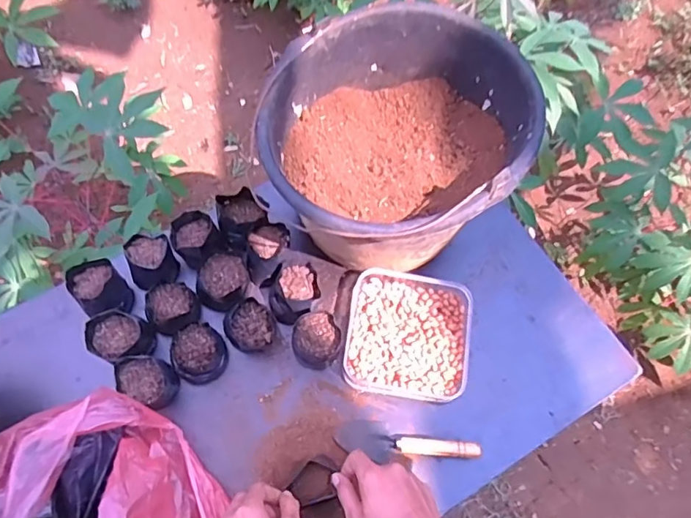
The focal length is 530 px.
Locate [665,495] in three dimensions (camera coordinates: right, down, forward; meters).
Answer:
(0.815, 0.606, 1.411)

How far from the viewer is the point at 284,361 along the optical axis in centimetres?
69.5

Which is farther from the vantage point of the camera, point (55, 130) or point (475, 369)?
point (55, 130)

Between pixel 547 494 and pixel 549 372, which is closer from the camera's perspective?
pixel 549 372

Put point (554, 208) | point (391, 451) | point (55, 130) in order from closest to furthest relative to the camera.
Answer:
1. point (391, 451)
2. point (55, 130)
3. point (554, 208)

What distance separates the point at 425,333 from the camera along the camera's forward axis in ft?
2.257

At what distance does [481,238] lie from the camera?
0.764 m

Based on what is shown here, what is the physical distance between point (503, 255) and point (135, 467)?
1.781ft

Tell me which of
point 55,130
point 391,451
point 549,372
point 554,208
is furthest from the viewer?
point 554,208

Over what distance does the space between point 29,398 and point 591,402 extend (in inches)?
28.36

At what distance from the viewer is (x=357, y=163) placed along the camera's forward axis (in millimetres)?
648

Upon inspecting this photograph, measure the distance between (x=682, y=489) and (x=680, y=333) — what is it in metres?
0.434

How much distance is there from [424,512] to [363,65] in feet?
1.751

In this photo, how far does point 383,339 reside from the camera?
67.9 cm

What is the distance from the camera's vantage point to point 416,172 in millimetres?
635

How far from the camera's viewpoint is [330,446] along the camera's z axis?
0.650 metres

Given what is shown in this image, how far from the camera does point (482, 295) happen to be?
2.419ft

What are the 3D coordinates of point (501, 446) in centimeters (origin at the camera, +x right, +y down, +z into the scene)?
(19.2, 23.2, 67.0)

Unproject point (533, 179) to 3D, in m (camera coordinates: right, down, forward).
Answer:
(0.486, -0.206, 1.414)

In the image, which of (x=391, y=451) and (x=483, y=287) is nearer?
(x=391, y=451)

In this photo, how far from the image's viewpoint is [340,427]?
2.177 ft

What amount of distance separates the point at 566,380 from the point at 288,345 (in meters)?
0.368

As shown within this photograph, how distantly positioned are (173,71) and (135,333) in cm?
139.5
